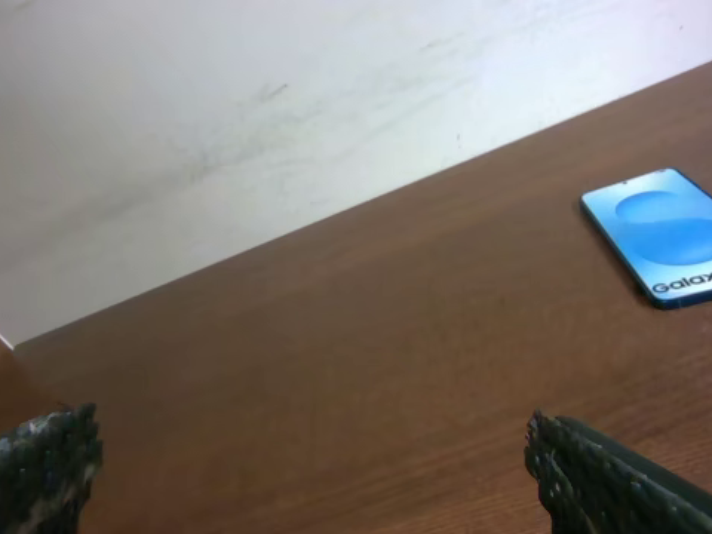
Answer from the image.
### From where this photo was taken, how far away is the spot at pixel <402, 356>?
36.5 cm.

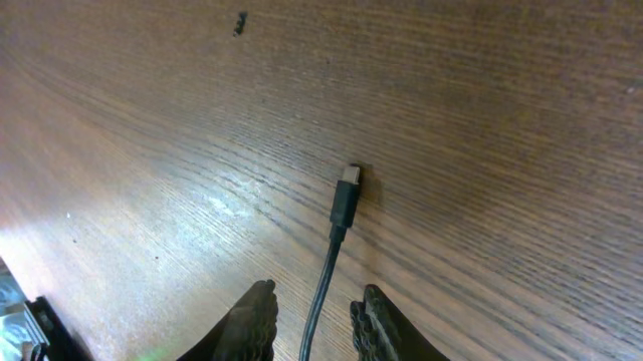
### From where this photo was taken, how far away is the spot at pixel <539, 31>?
9.6 cm.

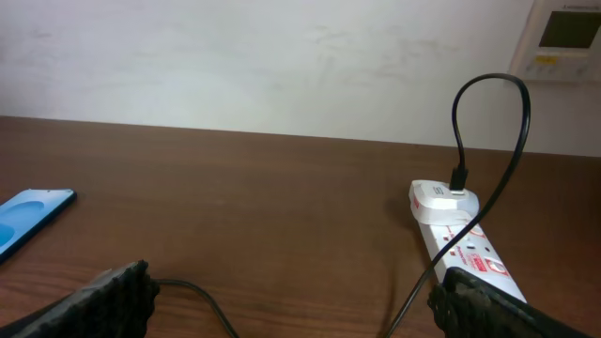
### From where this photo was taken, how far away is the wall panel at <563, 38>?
49.3 cm.

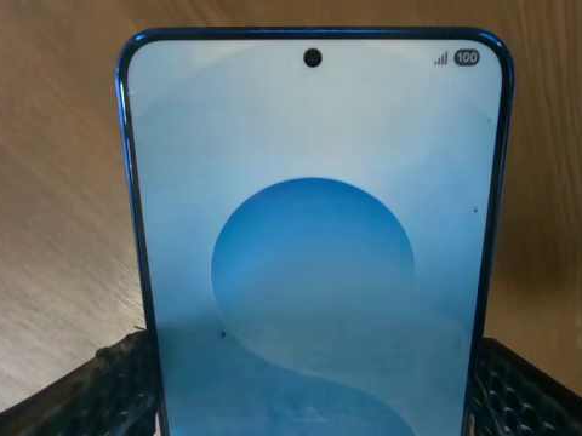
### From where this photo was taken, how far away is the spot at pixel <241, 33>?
7.5 cm.

